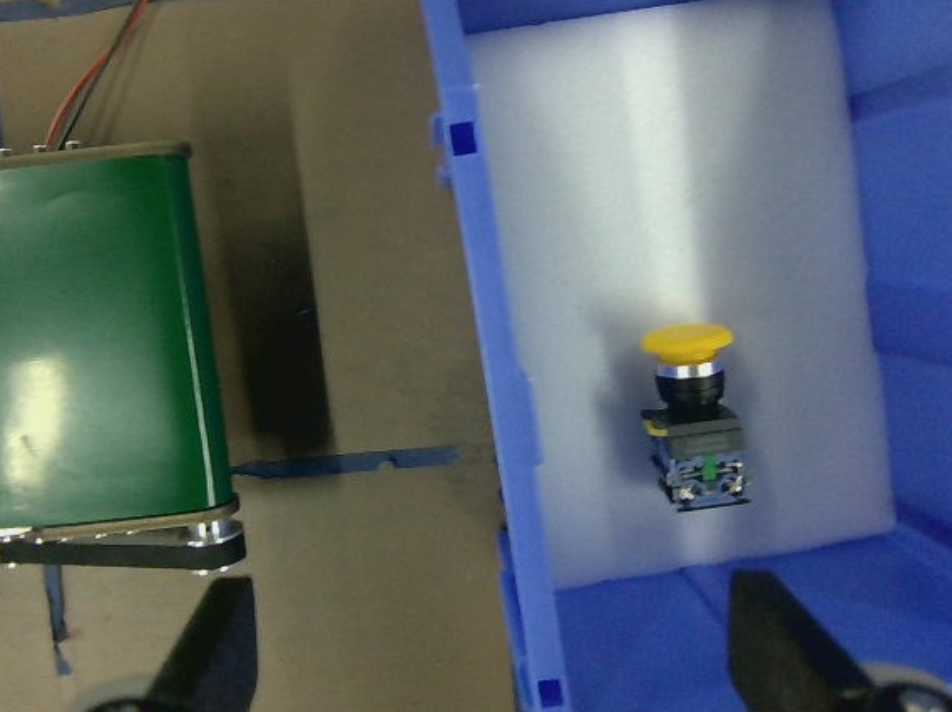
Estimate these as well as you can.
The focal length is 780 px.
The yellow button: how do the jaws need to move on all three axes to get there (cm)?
9.9 cm to the right; 2.2 cm up; 18.9 cm forward

